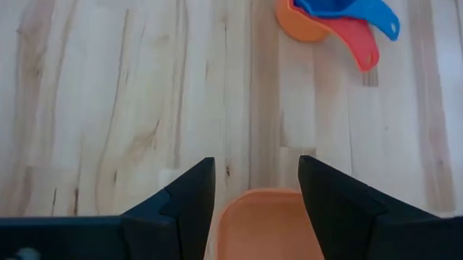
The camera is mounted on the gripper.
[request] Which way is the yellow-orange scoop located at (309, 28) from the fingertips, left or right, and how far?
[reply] 76 millimeters to the right
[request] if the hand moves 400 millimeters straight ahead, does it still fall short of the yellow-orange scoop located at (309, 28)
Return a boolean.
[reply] false
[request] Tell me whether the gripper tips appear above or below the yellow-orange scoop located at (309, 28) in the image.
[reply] below
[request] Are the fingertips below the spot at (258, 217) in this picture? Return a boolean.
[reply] false
